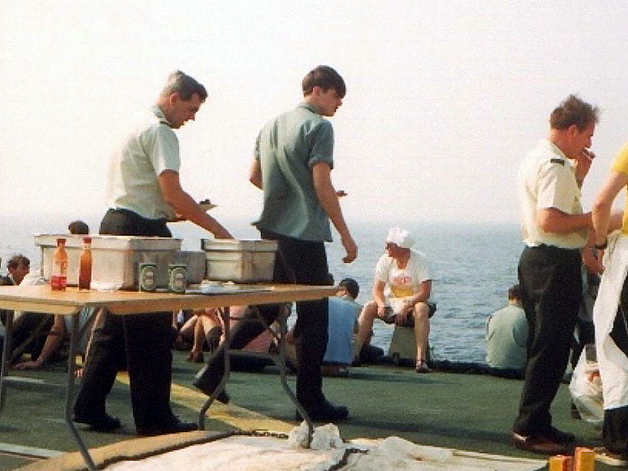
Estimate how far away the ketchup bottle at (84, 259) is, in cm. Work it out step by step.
Edge pixels: (87, 236), (84, 290)
Real size ≈ 19.2 cm
Size in the image = sqrt((87 - 84)^2 + (290 - 236)^2) = 54 px
Focal length ≈ 1230 px
Depth = focal length * real size / size in the image = 1230 * 19.2 / 54 = 437.3 cm
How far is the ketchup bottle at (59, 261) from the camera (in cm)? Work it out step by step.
Edge pixels: (59, 237), (57, 290)
Real size ≈ 19.0 cm
Size in the image = sqrt((59 - 57)^2 + (290 - 237)^2) = 53 px
Depth = focal length * real size / size in the image = 1230 * 19.0 / 53 = 440.9 cm
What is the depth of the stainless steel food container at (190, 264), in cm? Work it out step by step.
Edge pixels: (170, 261), (206, 261)
Real size ≈ 13.9 cm
Size in the image = 206 - 170 = 36 px
Depth = focal length * real size / size in the image = 1230 * 13.9 / 36 = 474.9 cm
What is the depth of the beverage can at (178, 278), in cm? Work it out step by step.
Edge pixels: (177, 263), (177, 293)
Real size ≈ 10.6 cm
Size in the image = 293 - 263 = 30 px
Depth = focal length * real size / size in the image = 1230 * 10.6 / 30 = 434.6 cm
